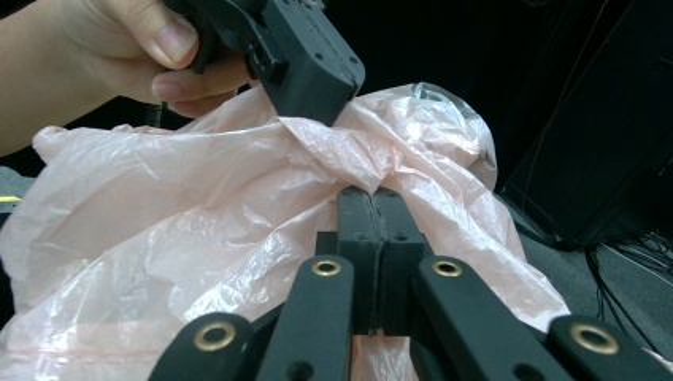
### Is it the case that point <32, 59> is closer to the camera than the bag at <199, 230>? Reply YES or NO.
NO.

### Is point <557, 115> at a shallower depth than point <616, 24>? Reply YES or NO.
NO.

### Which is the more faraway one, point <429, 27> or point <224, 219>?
Point <429, 27>.

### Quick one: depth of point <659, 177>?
About 1.41 meters.

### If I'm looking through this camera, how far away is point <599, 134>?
About 1.41 meters.

